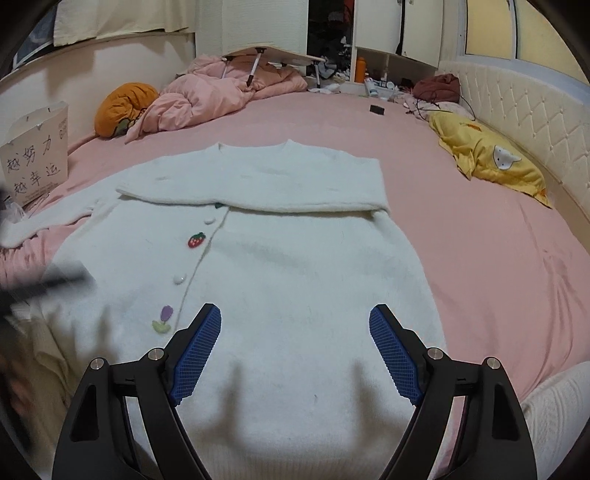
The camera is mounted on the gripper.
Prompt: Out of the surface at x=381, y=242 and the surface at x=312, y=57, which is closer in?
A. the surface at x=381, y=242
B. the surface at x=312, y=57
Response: A

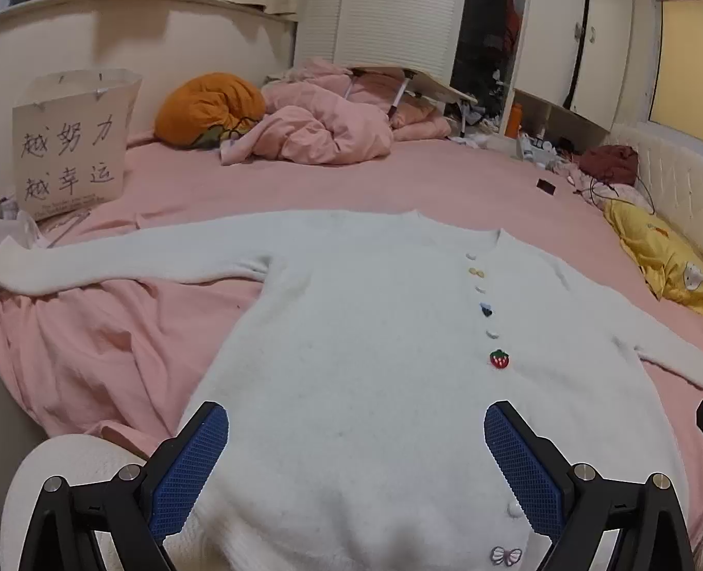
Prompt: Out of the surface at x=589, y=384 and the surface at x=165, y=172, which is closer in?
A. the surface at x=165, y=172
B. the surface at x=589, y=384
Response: B

